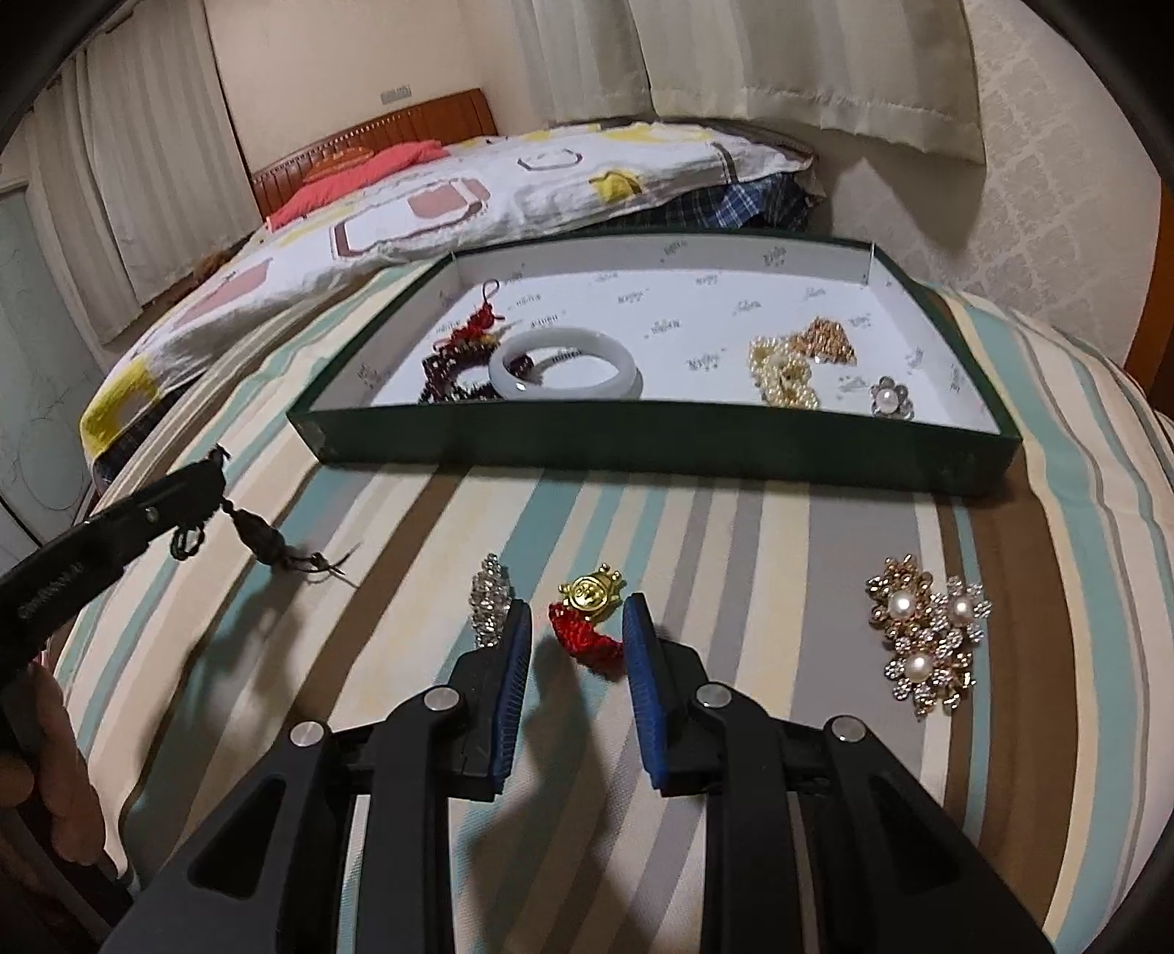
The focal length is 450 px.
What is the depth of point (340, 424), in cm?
18.5
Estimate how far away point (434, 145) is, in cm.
156.3
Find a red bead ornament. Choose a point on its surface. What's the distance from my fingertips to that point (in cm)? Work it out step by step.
Where the fingertips would meet: pixel (577, 627), depth ≈ 12.9 cm
Red bead ornament: pixel (585, 643), depth ≈ 11.9 cm
Forward = object depth - fingertip depth = 11.9 - 12.9 = -1.0 cm
Right of the fingertips ≈ 0.2 cm
Down from the fingertips ≈ 0.2 cm
Straight-line distance = √(forward² + right² + down²) = √((-1.0)² + 0.2² + 0.2²) = 1.0 cm
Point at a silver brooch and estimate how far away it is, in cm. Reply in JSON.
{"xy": [491, 594], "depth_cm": 13.9}
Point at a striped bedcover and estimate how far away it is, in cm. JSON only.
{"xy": [328, 643], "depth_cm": 14.3}
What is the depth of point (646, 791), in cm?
9.9
